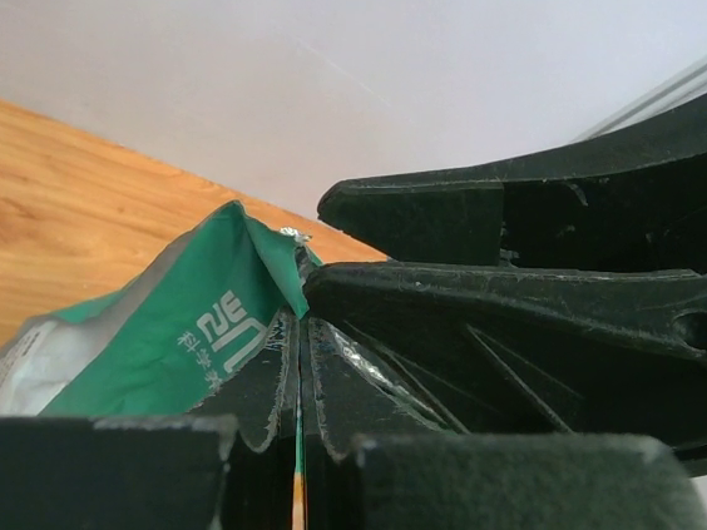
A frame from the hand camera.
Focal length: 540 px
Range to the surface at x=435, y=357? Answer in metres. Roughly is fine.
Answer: Estimated at 0.13 metres.
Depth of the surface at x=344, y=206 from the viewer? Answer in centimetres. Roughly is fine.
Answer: 15 centimetres or so.
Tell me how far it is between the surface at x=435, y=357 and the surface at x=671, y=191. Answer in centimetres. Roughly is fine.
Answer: Somewhere around 7 centimetres.
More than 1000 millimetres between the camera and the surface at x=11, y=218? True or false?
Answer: False
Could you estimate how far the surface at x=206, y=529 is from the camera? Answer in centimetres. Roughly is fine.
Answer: Roughly 3 centimetres.
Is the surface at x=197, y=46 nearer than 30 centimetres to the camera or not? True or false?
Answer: False
